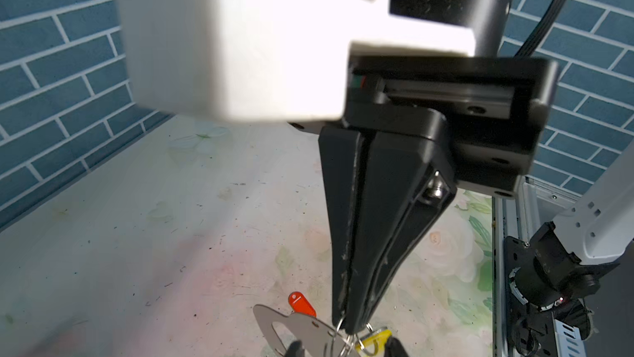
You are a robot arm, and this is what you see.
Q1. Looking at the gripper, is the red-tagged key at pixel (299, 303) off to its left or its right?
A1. Left.

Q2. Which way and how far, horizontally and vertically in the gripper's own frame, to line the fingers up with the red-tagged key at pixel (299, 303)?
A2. 5.9 cm left and 23.6 cm down.

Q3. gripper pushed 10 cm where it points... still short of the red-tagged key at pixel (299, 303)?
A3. Yep.

